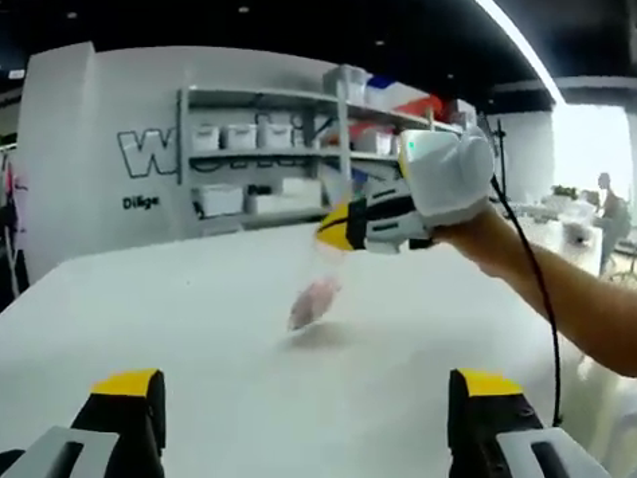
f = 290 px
Q1. Which one is deeper in the image, pixel column 520, row 349 or pixel column 547, row 185?
A1. pixel column 547, row 185

Q2. Along the camera's viewing axis, how much farther is pixel column 190, row 151 than pixel column 332, row 365?
A2. 1.83 m

Q3. What's the range from the camera to pixel column 125, row 160?
A3. 2.20 m

Q4. Does pixel column 207, row 191 appear closer to the camera than pixel column 316, row 371 in this picture? (yes/no)
A4. no

Q5. Can you measure pixel column 207, row 191 to pixel column 190, row 151?
A5. 0.40 m

Q6. How far from pixel column 547, row 185 is pixel column 520, row 349?
A6. 5.43 m

